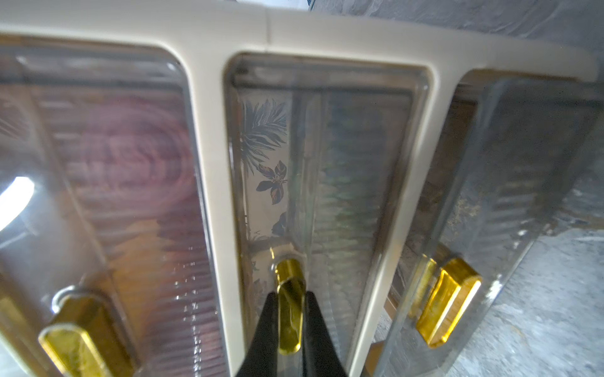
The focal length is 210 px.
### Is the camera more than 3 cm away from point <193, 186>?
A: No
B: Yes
B

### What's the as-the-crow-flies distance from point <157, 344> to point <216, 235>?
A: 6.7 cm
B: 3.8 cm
A

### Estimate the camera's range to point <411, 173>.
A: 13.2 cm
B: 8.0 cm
B

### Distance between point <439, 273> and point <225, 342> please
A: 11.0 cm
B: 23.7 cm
A

